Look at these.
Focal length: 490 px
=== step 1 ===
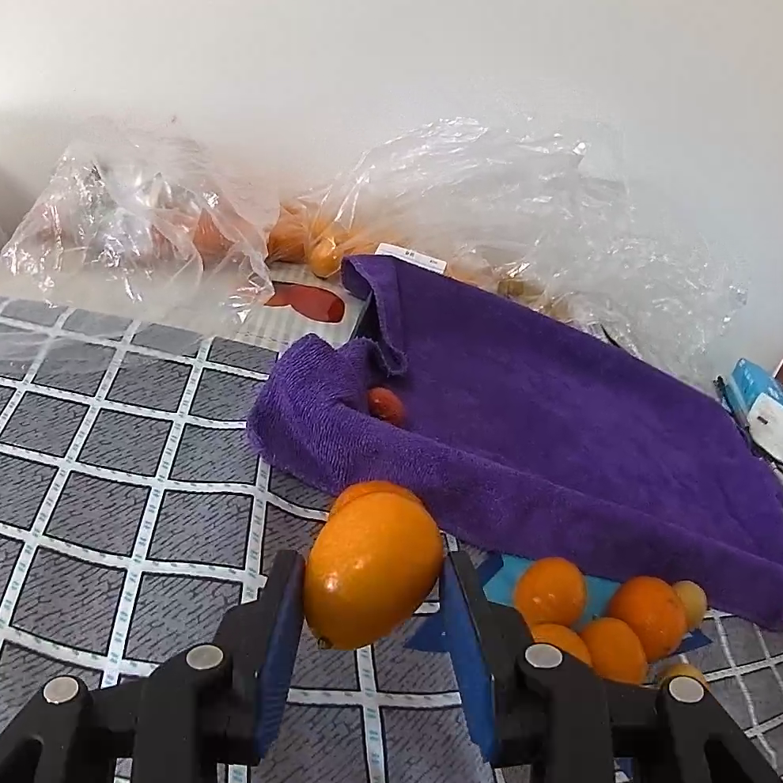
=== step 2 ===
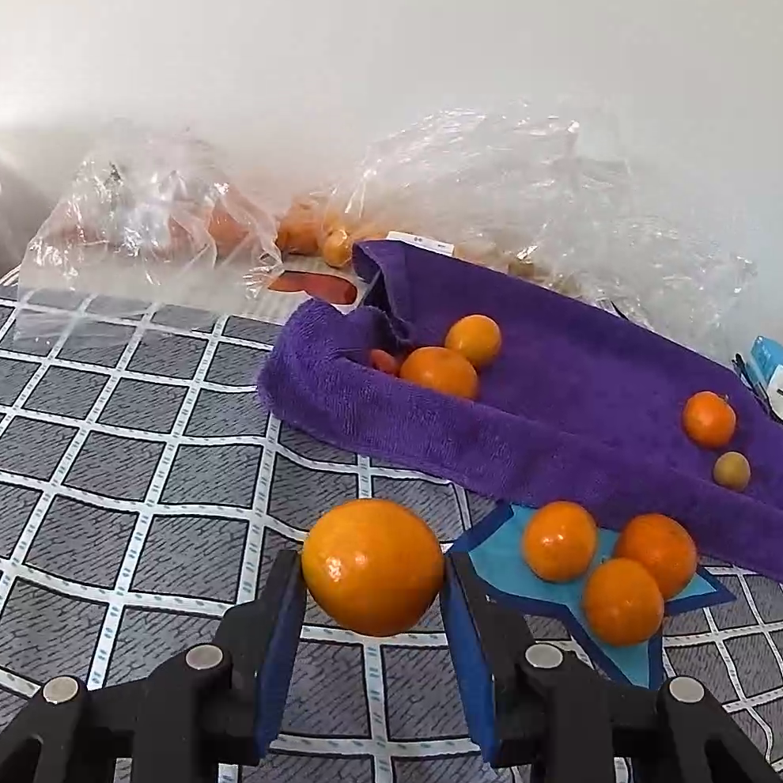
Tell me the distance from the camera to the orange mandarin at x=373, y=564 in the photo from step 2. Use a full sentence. The photo places the orange mandarin at x=373, y=564 in the photo from step 2 at a depth of 10.3 cm.
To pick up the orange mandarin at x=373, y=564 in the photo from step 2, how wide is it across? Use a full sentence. Width-wise, the orange mandarin at x=373, y=564 in the photo from step 2 comes in at 3.3 cm.
